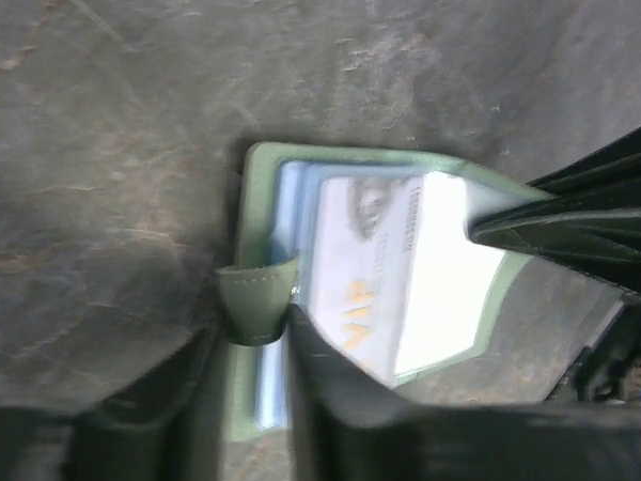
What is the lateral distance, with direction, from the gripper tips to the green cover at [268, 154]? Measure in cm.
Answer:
right by 0.4
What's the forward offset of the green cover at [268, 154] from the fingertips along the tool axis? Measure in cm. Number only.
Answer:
3.6
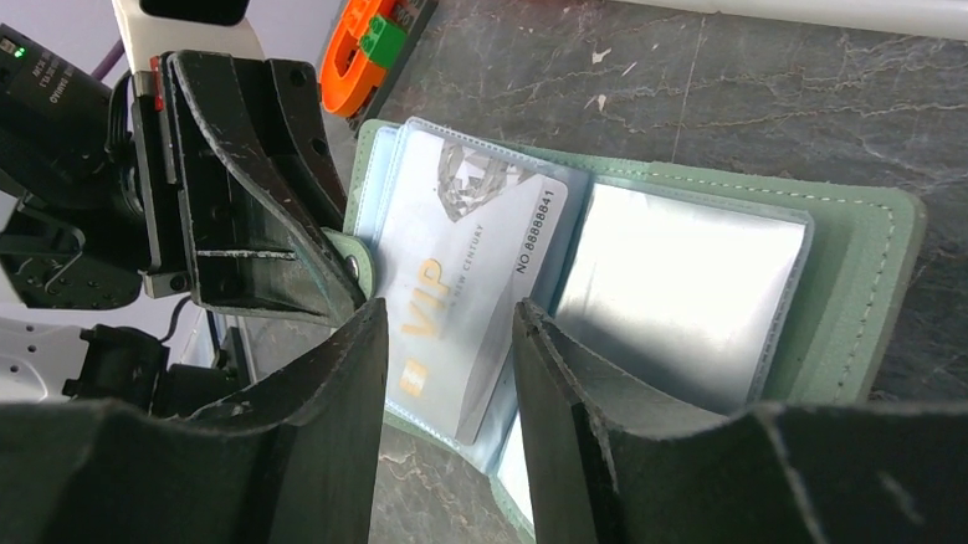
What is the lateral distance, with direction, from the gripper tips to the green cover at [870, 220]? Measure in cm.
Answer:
right by 8.6
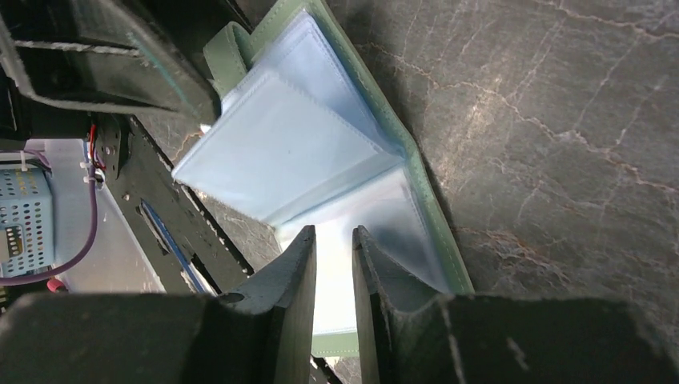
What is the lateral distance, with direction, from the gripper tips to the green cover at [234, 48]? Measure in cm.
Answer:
left by 4.6
